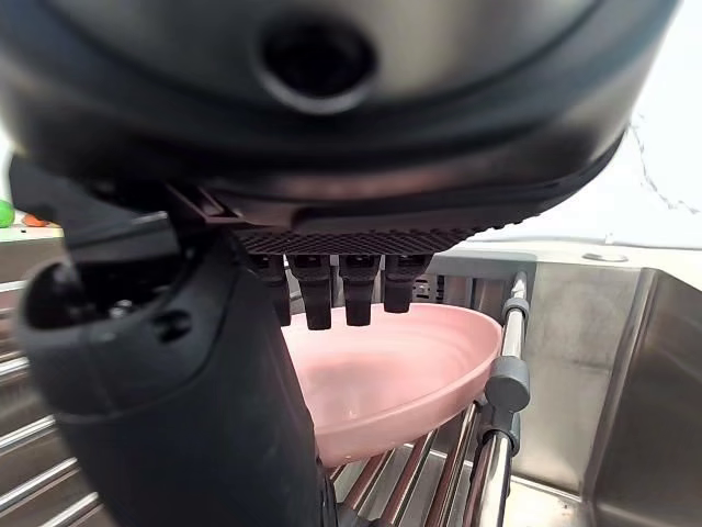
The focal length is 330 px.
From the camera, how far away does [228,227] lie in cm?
6.6

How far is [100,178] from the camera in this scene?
5.3cm

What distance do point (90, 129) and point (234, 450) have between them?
0.192 feet

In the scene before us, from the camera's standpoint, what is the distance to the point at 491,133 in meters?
0.05

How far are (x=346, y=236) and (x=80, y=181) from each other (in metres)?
0.05

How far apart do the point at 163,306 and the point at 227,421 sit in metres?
0.03

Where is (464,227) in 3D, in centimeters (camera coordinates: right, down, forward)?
(2.6, -1.1, 7.4)

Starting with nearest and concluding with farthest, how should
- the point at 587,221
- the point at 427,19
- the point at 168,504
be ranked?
the point at 427,19 < the point at 168,504 < the point at 587,221

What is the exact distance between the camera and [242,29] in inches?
1.57

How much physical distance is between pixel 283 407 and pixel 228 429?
16 millimetres

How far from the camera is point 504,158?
0.05m

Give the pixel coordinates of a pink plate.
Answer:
[407, 373]

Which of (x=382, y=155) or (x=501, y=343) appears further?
(x=501, y=343)

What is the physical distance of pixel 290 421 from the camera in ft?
0.25

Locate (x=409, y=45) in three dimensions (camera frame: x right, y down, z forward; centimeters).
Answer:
(0.7, -2.9, 4.1)

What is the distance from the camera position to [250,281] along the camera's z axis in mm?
68

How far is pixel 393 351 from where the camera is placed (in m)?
0.26

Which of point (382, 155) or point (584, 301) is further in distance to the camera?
point (584, 301)
